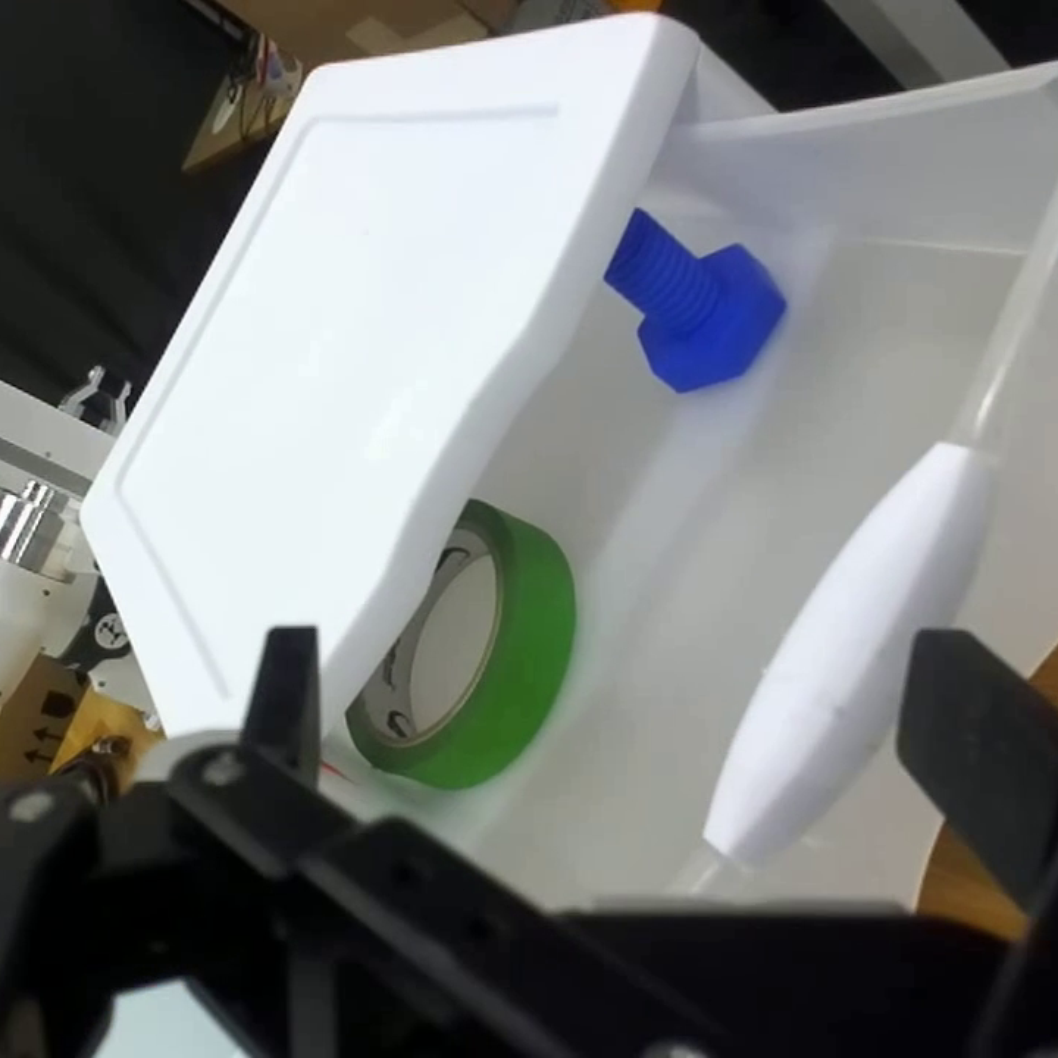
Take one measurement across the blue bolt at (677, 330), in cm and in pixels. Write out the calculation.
True size ≈ 4.3 cm
Opposite edges: (657, 376), (714, 251)
Size in pixels = √((714 - 657)² + (376 - 251)²) = 137 px
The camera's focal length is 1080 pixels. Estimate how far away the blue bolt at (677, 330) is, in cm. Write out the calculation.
Depth = focal length × true size / size in pixels = 1080 × 4.3 / 137 = 33.9 cm
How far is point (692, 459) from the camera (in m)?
0.361
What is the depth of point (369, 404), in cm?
37.6
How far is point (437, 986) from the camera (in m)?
0.080
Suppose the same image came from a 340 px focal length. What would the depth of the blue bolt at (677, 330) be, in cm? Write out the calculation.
Depth = focal length × true size / size in pixels = 340 × 4.3 / 137 = 10.7 cm
